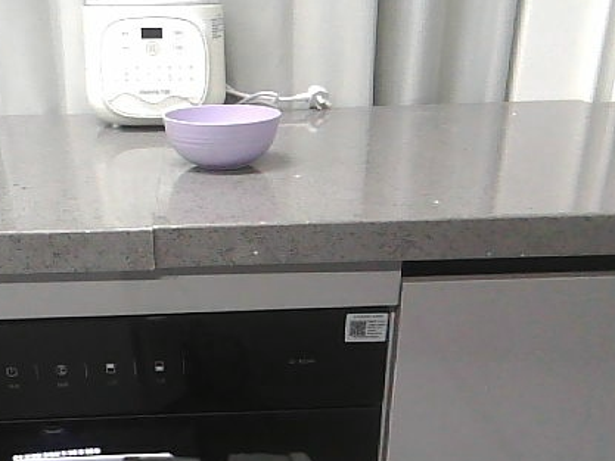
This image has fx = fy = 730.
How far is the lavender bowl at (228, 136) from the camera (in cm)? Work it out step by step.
Physical span ≈ 11.8 cm
Edge pixels: (167, 136), (275, 136)
Span in pixels = 275 - 167 = 108 px
Depth = focal length · physical span / span in pixels = 730 · 11.8 / 108 = 79.8 cm
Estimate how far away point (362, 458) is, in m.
0.745
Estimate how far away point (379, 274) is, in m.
0.664
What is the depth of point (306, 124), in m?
1.078
